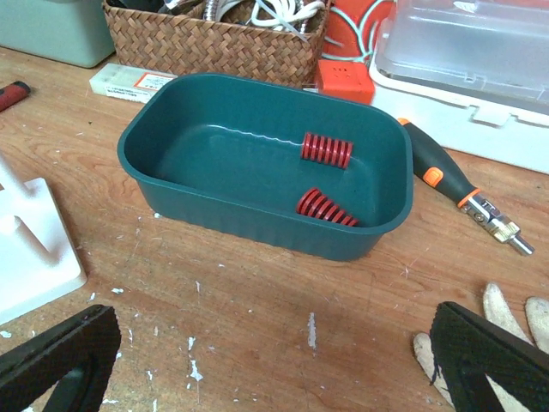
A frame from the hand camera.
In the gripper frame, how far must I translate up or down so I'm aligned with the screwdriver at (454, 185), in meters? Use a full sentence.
For the arm to point straight at the screwdriver at (454, 185), its up/down shift in the gripper's frame is 0.063 m down.
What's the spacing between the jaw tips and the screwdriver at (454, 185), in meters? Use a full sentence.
The screwdriver at (454, 185) lies roughly 0.309 m from the fingertips.
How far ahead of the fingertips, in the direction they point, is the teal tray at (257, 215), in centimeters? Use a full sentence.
In the gripper's forward direction, the gap from the tips to the teal tray at (257, 215) measures 15.7 cm.
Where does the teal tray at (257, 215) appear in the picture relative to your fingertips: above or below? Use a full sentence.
The teal tray at (257, 215) appears above the fingertips in the picture.
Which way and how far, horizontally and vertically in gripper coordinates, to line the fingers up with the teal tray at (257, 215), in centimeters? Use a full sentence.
In gripper coordinates, pointing the fingers straight at the teal tray at (257, 215) calls for a shift of 1.5 cm left and 5.2 cm down.
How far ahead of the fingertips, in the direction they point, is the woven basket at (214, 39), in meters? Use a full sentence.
The woven basket at (214, 39) lies ahead of the gripper tips, along the gripper axis, by 0.359 m.
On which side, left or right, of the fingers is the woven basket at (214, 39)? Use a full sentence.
From the hand's current position, the woven basket at (214, 39) is to the left.
